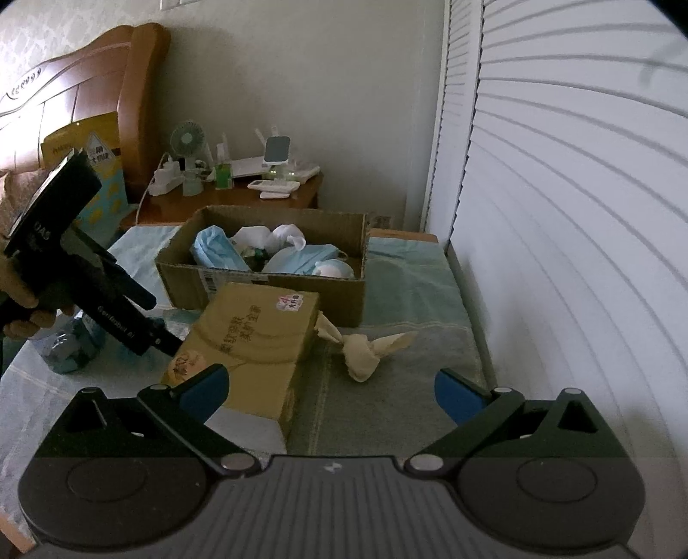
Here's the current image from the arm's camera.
[request] From the camera's point of view, how much farther is pixel (450, 386) than pixel (546, 499)?
[reply] by 0.076m
[request] How far does pixel (179, 332) lie from the point of view of this shot?
[reply] Pixel (179, 332) sits about 0.313m away.
[request] what depth is pixel (254, 293) at
[reply] Somewhere near 0.274m.
[request] Would you say pixel (273, 145) sits under 0.49m away from the camera? Reply YES or NO.
[reply] NO
